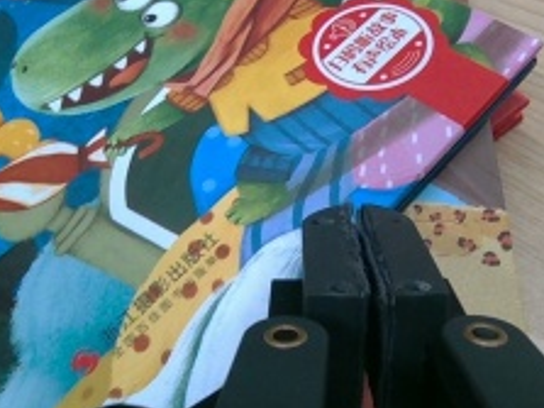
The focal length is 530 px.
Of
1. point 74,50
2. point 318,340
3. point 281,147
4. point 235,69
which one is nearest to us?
point 318,340

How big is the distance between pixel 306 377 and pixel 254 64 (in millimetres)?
90

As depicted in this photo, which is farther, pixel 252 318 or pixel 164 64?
pixel 164 64

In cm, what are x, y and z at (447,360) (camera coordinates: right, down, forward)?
(2.2, 2.0, 6.5)

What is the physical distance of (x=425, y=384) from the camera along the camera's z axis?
0.072 metres

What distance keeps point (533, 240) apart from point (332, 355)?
0.269 ft

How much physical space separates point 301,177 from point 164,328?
0.125ft

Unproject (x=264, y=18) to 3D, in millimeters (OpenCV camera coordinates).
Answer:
(-2, -50, 145)

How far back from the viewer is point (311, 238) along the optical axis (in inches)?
3.42

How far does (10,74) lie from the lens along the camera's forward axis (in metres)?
0.153

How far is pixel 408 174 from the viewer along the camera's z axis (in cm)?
11.6

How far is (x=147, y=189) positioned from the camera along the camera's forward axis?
112mm

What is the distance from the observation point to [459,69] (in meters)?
0.127

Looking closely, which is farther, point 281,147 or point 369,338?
point 281,147

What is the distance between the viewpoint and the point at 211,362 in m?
0.088

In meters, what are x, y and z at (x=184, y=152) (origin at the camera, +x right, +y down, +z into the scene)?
(-0.019, -0.011, 0.117)

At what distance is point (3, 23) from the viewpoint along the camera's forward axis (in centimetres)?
17.1

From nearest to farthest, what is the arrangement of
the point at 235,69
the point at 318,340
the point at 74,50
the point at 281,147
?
1. the point at 318,340
2. the point at 281,147
3. the point at 235,69
4. the point at 74,50

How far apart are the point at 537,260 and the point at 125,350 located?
0.098m

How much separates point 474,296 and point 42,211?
0.300 ft

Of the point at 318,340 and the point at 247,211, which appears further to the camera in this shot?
the point at 247,211

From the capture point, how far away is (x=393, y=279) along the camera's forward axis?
0.073 metres

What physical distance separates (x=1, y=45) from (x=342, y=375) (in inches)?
5.76
